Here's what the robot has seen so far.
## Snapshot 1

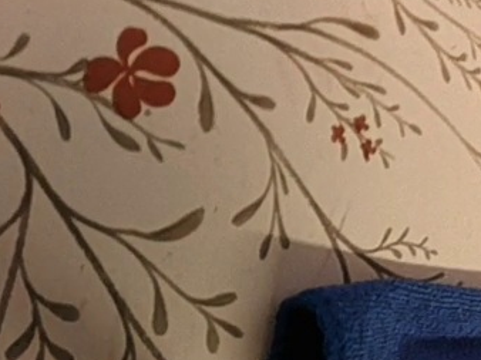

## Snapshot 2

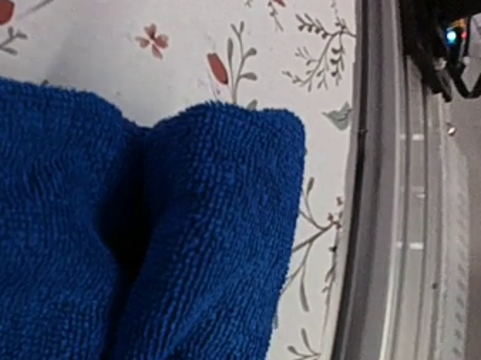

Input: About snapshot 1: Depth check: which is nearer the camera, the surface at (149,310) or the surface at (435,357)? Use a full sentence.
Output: Between the surface at (435,357) and the surface at (149,310), the nearer to the camera turns out to be the surface at (149,310).
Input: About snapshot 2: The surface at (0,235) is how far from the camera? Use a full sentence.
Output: The distance from the camera to the surface at (0,235) comes out to 6.8 cm.
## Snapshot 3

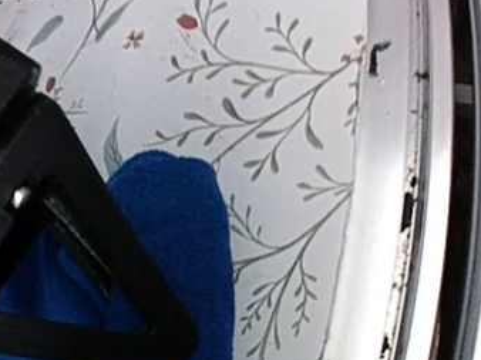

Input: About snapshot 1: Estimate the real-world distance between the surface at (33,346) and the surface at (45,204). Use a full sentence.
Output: As the crow flies, the surface at (33,346) to the surface at (45,204) is 2.6 cm.
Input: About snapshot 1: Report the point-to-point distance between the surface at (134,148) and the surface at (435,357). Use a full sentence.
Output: A string stretched from the surface at (134,148) to the surface at (435,357) would measure 8.9 cm.
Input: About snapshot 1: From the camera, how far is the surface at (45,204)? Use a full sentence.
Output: The surface at (45,204) has a depth from the camera of 7.6 cm.
